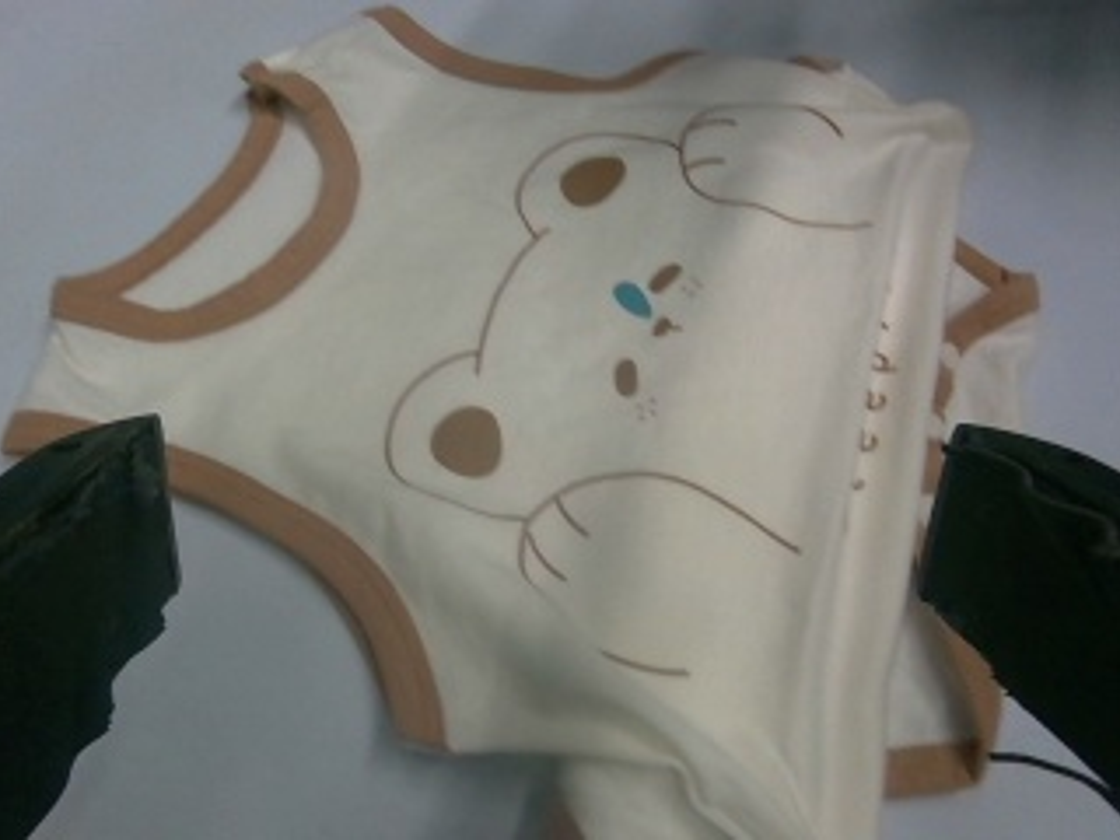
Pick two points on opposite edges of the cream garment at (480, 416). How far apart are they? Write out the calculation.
Real size ≈ 26.0 cm
Edge pixels: (45, 357), (919, 476)
Apparent size = √((919 − 45)² + (476 − 357)²) = 882 px
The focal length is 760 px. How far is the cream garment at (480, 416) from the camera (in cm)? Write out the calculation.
Distance = focal length × real size / apparent size = 760 × 26.0 / 882 = 22.4 cm
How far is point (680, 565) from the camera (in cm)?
20.1
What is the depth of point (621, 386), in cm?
23.0
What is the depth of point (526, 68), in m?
0.301
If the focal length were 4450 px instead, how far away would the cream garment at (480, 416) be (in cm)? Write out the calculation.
Distance = focal length × real size / apparent size = 4450 × 26.0 / 882 = 131.2 cm
